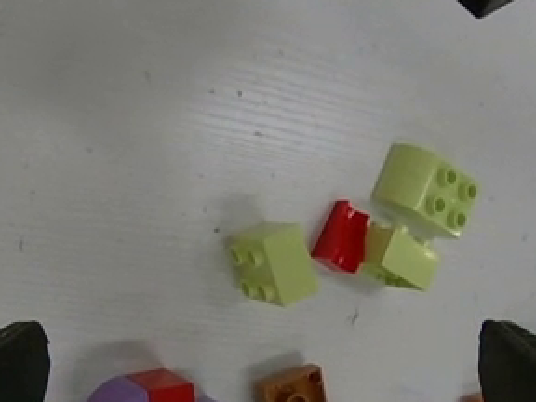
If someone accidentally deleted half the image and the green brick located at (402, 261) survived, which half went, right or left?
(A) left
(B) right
A
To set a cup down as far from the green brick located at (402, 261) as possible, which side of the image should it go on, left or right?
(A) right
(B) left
B
